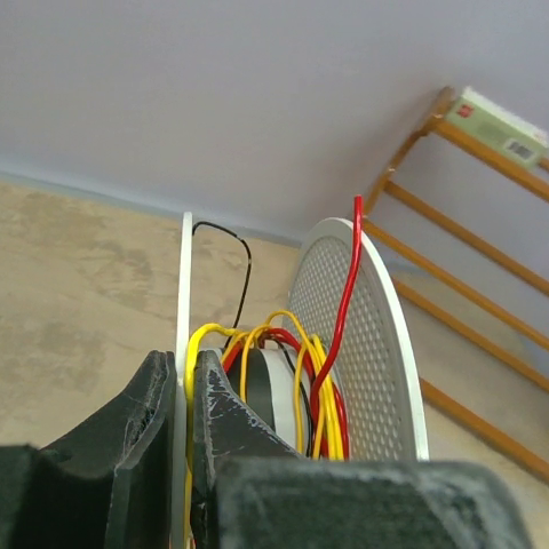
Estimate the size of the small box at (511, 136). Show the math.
Real size ~ 11.3 cm
Edge pixels: (455, 103), (544, 155)
Apparent size = sqrt((544 - 455)**2 + (155 - 103)**2) = 103 px
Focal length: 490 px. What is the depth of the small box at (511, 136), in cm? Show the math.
Depth = focal length * real size / apparent size = 490 * 11.3 / 103 = 53.8 cm
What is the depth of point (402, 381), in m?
0.138
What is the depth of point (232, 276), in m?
0.702
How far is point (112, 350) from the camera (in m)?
0.558
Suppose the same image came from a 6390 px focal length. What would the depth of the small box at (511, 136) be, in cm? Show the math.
Depth = focal length * real size / apparent size = 6390 * 11.3 / 103 = 701.0 cm
